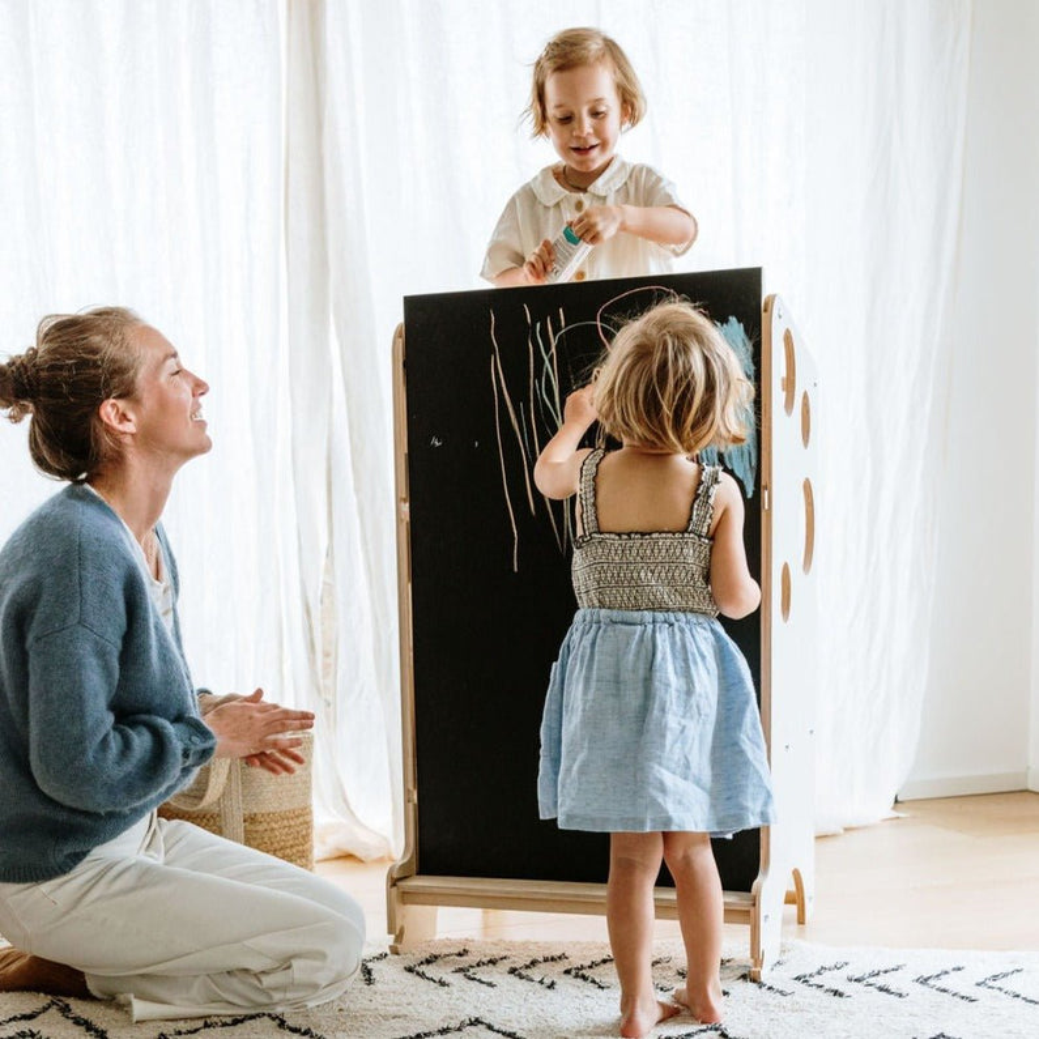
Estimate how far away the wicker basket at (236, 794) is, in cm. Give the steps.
Opposite edges: (158, 811), (313, 811)
Actual span ~ 24.6 cm
Span in the image = 313 - 158 = 155 px
Focal length ~ 1320 px
Depth = focal length * actual span / span in the image = 1320 * 24.6 / 155 = 209.5 cm
